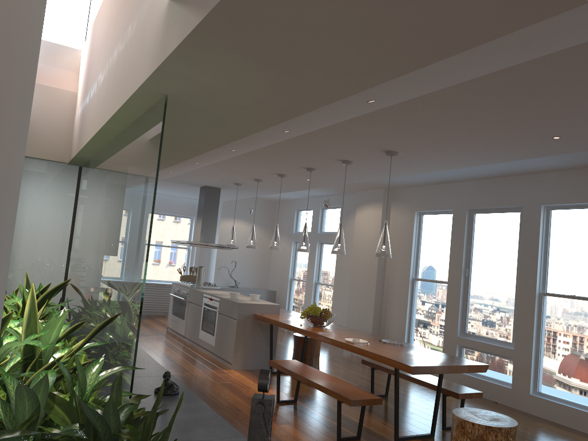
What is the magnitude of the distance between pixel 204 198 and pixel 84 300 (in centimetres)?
424

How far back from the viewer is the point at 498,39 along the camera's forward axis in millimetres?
1798

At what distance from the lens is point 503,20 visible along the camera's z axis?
65.1 inches

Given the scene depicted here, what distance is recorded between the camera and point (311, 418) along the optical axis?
4.68m

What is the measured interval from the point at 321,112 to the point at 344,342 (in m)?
2.57

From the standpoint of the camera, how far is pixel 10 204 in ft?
5.95

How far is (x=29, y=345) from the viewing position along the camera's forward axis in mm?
2672

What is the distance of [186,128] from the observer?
3.55m

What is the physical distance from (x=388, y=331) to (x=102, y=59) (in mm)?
5588

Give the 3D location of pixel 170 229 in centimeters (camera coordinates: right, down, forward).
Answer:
(-267, 21, 1105)

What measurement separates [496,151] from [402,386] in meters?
3.35

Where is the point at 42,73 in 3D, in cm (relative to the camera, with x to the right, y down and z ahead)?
(-284, -167, 576)

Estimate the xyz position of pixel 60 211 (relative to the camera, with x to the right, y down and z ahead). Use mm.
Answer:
(-2665, -101, 5799)

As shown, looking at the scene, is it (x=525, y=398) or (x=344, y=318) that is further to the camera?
(x=344, y=318)

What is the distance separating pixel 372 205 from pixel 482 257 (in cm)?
224

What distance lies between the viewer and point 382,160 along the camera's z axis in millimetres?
5180

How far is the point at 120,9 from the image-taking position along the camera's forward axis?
12.0 ft

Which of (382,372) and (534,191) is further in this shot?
(382,372)

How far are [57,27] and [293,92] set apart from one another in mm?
5870

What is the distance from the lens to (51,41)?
6.98m

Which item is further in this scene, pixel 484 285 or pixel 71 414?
pixel 484 285

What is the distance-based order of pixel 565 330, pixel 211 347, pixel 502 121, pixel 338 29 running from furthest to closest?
pixel 211 347 → pixel 565 330 → pixel 502 121 → pixel 338 29

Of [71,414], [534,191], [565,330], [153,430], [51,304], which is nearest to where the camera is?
[71,414]
